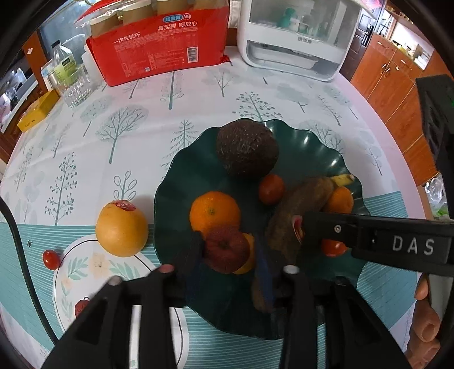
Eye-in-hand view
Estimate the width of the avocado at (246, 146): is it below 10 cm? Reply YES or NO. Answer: YES.
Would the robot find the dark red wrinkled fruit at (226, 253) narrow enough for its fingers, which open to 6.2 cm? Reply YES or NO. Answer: YES.
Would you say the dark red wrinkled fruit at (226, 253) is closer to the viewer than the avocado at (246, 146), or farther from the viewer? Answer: closer
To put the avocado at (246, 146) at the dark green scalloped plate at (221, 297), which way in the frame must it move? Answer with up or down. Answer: down
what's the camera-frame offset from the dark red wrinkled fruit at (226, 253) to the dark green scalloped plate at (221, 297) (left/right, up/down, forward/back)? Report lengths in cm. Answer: left by 0.4, then down by 5.6, then forward by 3.3
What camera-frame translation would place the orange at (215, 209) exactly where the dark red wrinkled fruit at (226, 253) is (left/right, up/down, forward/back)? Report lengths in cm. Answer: right by 0.9, then down by 2.2, then back by 4.2
